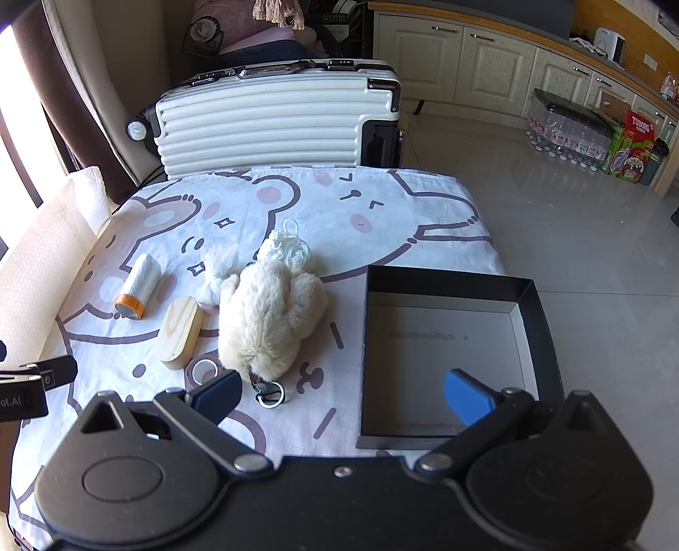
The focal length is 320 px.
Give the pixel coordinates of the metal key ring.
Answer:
[270, 394]

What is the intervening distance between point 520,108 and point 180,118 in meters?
1.408

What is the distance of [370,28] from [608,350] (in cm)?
134.1

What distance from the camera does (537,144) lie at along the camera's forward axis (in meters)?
1.078

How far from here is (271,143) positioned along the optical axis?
1.760 ft

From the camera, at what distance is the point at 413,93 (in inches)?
45.31

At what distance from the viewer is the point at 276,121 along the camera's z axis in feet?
1.636

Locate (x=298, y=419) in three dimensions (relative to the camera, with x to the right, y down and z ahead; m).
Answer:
(-0.047, 0.127, 0.298)

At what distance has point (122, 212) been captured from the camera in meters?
0.535

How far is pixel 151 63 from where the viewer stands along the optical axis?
0.505 meters

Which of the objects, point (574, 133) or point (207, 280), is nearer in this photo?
point (207, 280)

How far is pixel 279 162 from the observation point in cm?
56.8

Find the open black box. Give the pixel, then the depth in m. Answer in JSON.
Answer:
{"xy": [548, 339], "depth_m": 0.278}

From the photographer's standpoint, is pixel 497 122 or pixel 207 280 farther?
pixel 497 122

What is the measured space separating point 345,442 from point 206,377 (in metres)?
0.169

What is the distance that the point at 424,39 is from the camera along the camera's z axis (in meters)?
0.939

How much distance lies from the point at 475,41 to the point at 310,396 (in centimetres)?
141.4

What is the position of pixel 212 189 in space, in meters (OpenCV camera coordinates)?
(-0.252, -0.198, 0.537)

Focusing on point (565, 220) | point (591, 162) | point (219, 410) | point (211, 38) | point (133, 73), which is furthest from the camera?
point (591, 162)
